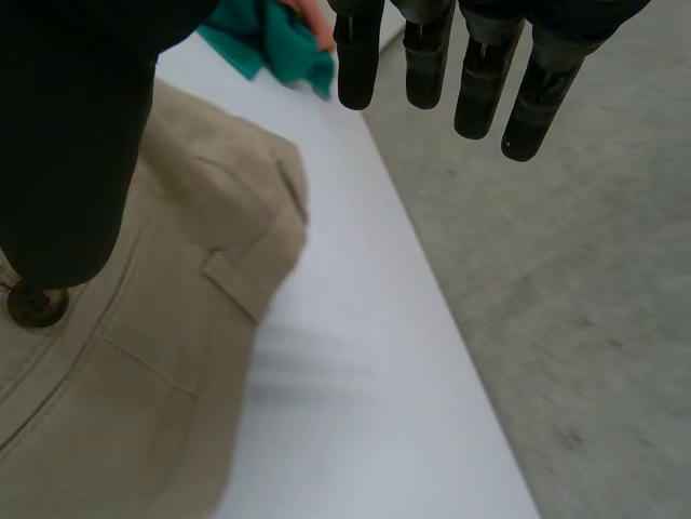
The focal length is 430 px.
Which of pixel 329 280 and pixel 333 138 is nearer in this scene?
pixel 329 280

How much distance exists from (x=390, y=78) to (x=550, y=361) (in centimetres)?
61.9

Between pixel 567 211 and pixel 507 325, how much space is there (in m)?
0.17

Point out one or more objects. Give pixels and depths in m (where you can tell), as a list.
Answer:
- dark button (38, 306)
- teal cloth (265, 37): 0.570 m

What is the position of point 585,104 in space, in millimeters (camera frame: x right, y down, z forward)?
(338, -210, 584)

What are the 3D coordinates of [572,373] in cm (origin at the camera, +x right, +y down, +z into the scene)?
(27.8, 14.1, 50.8)

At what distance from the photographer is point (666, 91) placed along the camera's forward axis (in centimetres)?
52.2

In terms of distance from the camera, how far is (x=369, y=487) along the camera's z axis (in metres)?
0.30

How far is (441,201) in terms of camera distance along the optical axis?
2.306ft

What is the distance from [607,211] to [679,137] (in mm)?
111

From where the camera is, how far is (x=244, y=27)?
558mm

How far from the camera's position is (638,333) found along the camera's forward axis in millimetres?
475

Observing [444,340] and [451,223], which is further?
[451,223]

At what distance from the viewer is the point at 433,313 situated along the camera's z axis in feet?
1.90

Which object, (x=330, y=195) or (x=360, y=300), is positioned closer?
(x=360, y=300)

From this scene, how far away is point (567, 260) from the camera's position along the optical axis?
546mm

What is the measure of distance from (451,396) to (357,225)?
0.766 ft

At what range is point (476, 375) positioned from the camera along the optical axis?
57.6cm
